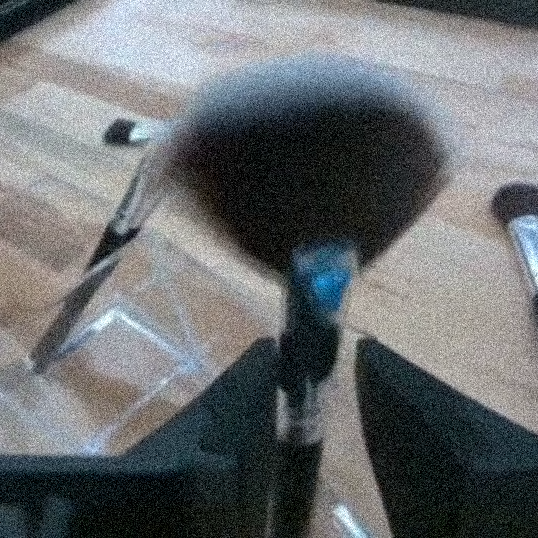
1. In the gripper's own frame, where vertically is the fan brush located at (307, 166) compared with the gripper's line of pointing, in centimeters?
Moving 4.2 centimetres up aligns it.
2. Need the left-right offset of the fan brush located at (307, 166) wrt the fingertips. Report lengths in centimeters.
Roughly 0.4 centimetres to the left.
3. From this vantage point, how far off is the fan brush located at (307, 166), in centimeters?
I'd estimate 9.1 centimetres.
